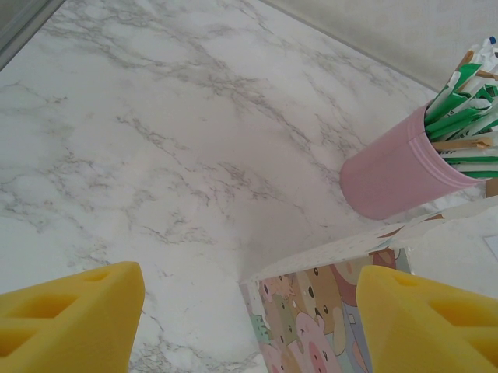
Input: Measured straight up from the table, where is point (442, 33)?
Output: It's 8.2 cm up.
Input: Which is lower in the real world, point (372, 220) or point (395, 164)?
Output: It's point (372, 220).
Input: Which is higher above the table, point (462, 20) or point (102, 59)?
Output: It's point (462, 20).
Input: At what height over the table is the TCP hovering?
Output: The tips are 26.5 cm up.
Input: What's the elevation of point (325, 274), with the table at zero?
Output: Its height is 19.6 cm.
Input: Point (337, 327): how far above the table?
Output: Its height is 18.9 cm.
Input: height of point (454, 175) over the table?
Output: Its height is 15.0 cm.
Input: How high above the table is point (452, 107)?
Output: It's 19.3 cm up.
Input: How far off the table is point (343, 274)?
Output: It's 21.5 cm up.
